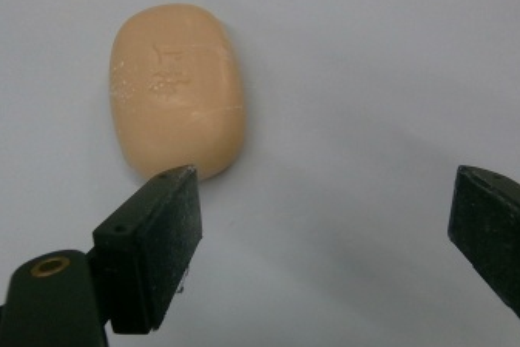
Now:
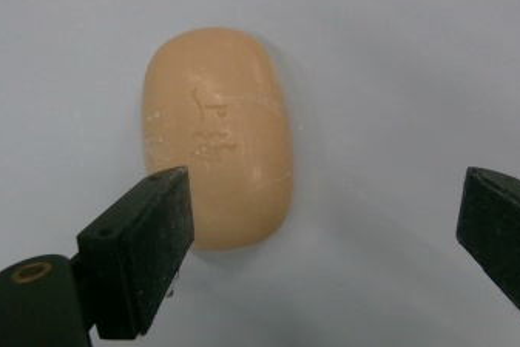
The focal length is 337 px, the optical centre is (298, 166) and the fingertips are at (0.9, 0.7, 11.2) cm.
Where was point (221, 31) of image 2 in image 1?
[178, 4]
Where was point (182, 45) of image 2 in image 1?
[145, 14]
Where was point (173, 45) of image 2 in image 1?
[138, 16]
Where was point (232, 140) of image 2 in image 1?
[187, 77]
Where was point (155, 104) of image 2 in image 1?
[120, 56]
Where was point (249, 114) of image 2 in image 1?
[201, 57]
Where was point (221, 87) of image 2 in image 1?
[177, 39]
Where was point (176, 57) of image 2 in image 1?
[140, 22]
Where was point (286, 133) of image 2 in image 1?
[236, 74]
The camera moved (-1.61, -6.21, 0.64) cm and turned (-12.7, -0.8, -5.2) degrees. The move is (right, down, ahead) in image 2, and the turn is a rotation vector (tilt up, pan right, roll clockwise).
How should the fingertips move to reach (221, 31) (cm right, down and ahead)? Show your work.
In image 1: (178, 4)
Lens distortion: small
With the camera's turn undone = (178, 4) rotated by (12.7, 0.8, 5.2) degrees = (186, -112)
Disparity in y = -112 - 31 = -143 px
Pixels from centre = -112 - 166 = -278 px
Depth = (focal length · move down - pixels from centre · move ahead) / disparity = (337 · (-6.21) - (-278) · 0.64) / (-143) = (-2092.77 - (-177.92)) / (-143) = -1914.85 / (-143) = 13.4 cm
Right of the camera = (x - centre x) · depth / focal length = (221 - 298) · 13.4 / 337 = -3.1 cm
Down from the camera = (y - centre y) · depth / focal length = (31 - 166) · 13.4 / 337 = -5.4 cm
Offset = (right, down, depth) - fingertips = (-3.1, -5.4, 13.4) - (0.9, 0.7, 11.2) = (-4.0, -6.1, 2.2) cm
Between the fingers? no
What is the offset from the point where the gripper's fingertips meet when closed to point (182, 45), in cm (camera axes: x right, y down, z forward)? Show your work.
In image 1: (145, 14)
Lens distortion: small
With the camera's turn undone = (145, 14) rotated by (12.7, 0.8, 5.2) degrees = (149, -102)
Disparity in y = -102 - 45 = -147 px
Pixels from centre = -102 - 166 = -268 px
Depth = (focal length · move down - pixels from centre · move ahead) / disparity = (337 · (-6.21) - (-268) · 0.64) / (-147) = (-2092.77 - (-171.52)) / (-147) = -1921.25 / (-147) = 13.1 cm
Right of the camera = (x - centre x) · depth / focal length = (182 - 298) · 13.1 / 337 = -4.5 cm
Down from the camera = (y - centre y) · depth / focal length = (45 - 166) · 13.1 / 337 = -4.7 cm
Offset = (right, down, depth) - fingertips = (-4.5, -4.7, 13.1) - (0.9, 0.7, 11.2) = (-5.4, -5.4, 1.9) cm
Between the fingers? no
